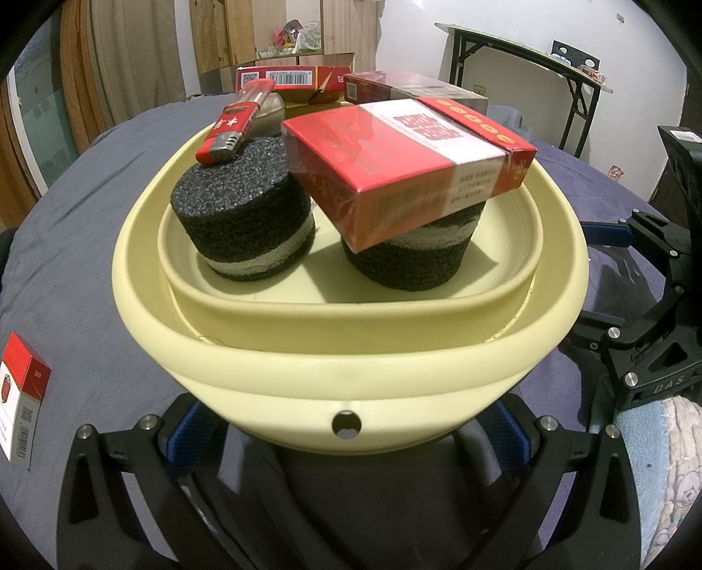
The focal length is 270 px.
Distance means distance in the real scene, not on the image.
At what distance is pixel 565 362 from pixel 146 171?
0.367 m

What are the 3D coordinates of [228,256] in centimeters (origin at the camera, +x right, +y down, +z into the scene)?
(-4.8, -1.5, 10.3)

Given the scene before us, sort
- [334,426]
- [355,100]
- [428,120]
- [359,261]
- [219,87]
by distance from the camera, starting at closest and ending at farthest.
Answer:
1. [334,426]
2. [428,120]
3. [359,261]
4. [355,100]
5. [219,87]

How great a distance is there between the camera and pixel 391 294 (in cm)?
11.7

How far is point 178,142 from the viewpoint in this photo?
232 mm

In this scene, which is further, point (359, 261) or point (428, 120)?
point (359, 261)

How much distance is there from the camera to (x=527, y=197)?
0.127 meters

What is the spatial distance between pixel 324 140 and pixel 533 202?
127 mm

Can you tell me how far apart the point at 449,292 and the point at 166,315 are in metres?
0.122

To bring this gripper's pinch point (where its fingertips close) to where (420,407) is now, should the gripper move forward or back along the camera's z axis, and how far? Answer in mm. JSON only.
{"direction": "back", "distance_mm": 68}

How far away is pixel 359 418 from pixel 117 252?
0.120 metres

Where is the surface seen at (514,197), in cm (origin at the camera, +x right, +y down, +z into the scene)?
(10.4, -5.9, 13.6)

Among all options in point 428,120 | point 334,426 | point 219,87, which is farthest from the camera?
point 219,87

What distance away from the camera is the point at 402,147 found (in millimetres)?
70

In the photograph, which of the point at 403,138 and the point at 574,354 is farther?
the point at 574,354

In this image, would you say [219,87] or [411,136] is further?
[219,87]

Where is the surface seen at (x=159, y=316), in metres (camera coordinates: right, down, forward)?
(-0.069, 0.009, 0.082)

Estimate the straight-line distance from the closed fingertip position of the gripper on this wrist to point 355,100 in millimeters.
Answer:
167

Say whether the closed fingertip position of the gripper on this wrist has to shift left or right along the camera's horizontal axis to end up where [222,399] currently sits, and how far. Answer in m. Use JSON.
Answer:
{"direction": "left", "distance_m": 0.033}

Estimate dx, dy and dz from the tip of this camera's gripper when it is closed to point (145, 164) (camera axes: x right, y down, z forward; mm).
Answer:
(-219, -175, 78)

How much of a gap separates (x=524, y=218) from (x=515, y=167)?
0.188ft

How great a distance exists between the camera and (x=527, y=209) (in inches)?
4.95

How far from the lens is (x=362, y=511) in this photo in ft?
0.244

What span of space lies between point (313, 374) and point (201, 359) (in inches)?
1.26

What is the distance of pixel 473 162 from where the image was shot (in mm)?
69

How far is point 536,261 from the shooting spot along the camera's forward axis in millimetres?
98

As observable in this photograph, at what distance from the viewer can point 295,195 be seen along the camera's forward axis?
10.1 cm
